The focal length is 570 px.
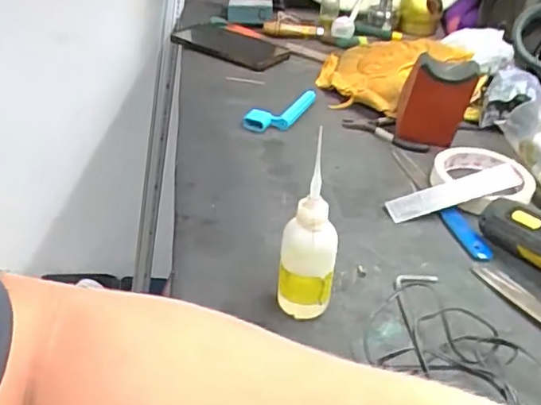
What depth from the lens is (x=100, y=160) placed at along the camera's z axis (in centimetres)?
129.6

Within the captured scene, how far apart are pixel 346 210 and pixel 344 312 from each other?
123mm

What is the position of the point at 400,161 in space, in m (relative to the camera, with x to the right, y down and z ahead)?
(0.140, -0.044, 0.617)

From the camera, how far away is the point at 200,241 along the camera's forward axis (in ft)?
1.549

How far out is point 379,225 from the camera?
0.498m

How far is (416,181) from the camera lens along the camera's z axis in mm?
582

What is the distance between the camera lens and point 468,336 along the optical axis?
1.268 feet

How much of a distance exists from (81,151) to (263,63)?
699 millimetres

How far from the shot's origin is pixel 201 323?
0.288m

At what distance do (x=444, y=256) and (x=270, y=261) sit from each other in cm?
14.6

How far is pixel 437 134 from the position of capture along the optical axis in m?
0.615

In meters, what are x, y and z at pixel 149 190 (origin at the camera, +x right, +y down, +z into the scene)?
(-0.248, -0.025, 1.167)

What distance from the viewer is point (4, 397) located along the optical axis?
0.269m

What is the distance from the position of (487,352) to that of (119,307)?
0.244 meters

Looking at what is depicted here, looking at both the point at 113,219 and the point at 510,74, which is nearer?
the point at 510,74

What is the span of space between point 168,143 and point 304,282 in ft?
2.435

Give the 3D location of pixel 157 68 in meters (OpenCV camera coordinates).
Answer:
(-0.192, -0.229, 0.975)

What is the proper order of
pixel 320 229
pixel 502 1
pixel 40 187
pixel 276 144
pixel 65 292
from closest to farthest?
pixel 65 292
pixel 320 229
pixel 276 144
pixel 502 1
pixel 40 187

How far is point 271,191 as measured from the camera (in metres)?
0.537

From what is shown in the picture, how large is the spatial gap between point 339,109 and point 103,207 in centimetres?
81.4

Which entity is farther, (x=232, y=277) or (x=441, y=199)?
(x=441, y=199)

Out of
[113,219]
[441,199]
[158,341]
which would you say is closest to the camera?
[158,341]

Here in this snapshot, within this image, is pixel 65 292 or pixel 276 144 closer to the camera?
pixel 65 292
